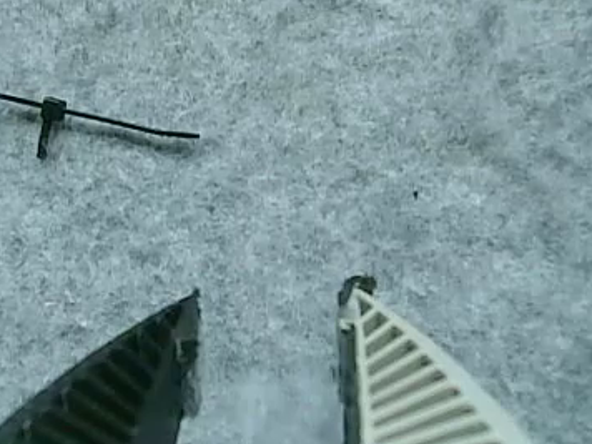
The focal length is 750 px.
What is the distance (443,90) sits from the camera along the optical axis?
0.163 metres

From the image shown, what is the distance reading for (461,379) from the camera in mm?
106

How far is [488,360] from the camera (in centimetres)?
15.7

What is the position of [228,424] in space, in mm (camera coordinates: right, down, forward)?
(-14, 43, 159)

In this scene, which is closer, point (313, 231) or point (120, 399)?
point (120, 399)

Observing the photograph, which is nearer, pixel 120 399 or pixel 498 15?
pixel 120 399

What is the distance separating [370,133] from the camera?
163 mm

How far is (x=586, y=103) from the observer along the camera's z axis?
16.1 cm

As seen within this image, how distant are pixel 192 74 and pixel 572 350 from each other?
0.322ft

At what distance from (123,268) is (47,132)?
36 millimetres

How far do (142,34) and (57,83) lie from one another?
23 millimetres

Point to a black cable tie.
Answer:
(47,113)

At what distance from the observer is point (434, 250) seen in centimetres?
16.0

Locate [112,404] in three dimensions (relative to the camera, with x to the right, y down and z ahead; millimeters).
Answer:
(-26, 26, 103)

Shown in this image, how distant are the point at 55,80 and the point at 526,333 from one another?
0.116 meters

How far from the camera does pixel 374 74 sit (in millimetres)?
164

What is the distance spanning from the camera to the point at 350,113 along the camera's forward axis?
6.44 inches
